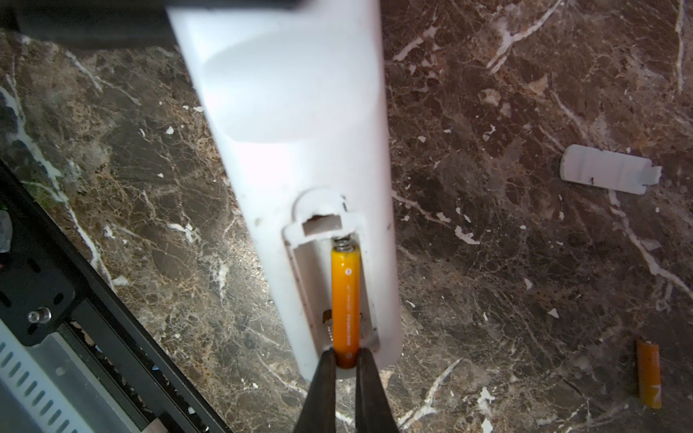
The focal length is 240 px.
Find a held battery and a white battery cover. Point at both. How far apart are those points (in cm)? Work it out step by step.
Held battery: pixel (345, 300), depth ≈ 8.4 cm
White battery cover: pixel (605, 174), depth ≈ 17.9 cm
Gap in the image plane ≈ 20.2 cm
Depth gap = 17.9 - 8.4 = 9.5 cm
Total distance = sqrt(gap in the image plane^2 + depth gap^2) = sqrt(20.2^2 + 9.5^2) = 22.3 cm
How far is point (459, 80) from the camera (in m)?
0.189
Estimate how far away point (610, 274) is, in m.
0.183
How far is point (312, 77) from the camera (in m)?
0.059
